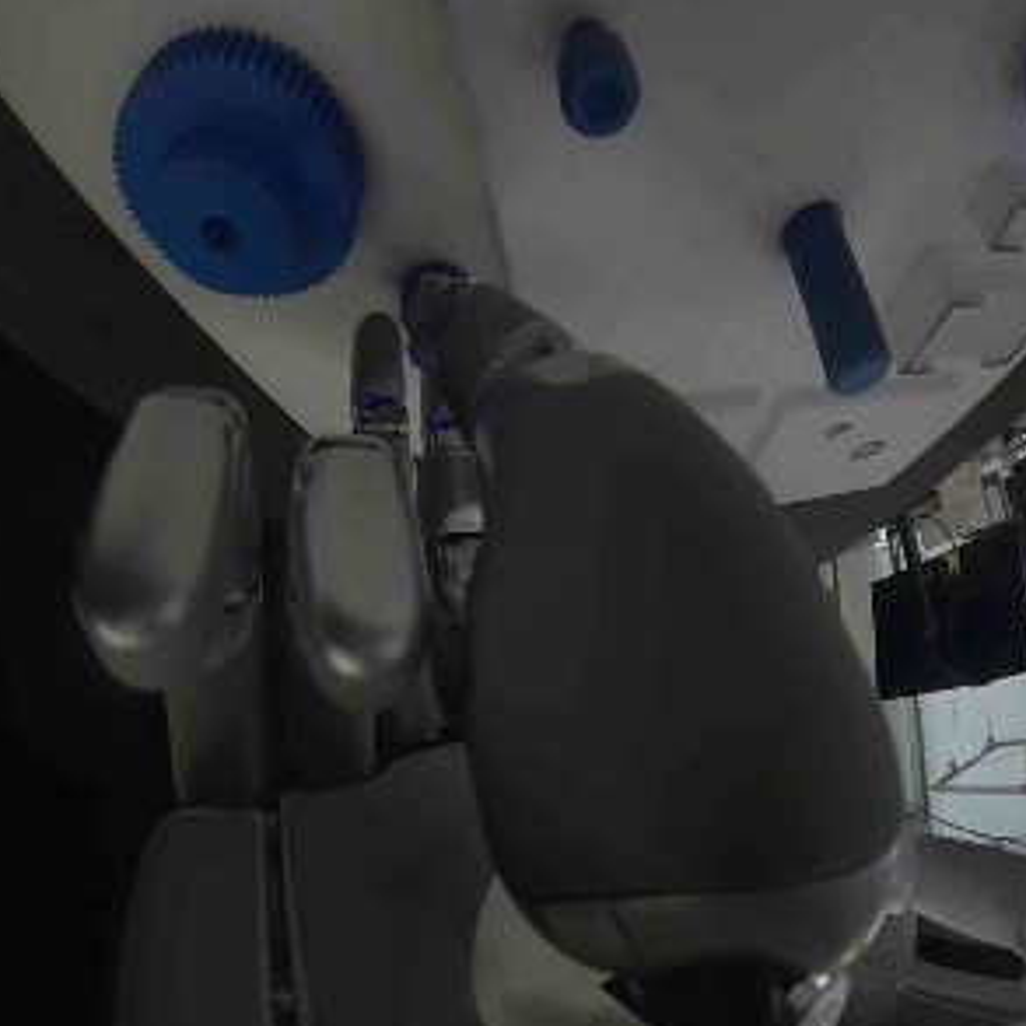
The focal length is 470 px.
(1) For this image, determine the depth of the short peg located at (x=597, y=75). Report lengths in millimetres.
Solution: roughly 62 mm
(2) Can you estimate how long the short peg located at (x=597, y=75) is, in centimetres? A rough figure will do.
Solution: roughly 2 cm
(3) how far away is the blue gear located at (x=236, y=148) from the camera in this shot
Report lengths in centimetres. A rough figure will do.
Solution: roughly 8 cm
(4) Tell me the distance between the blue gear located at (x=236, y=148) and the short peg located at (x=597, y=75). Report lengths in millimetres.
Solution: roughly 70 mm
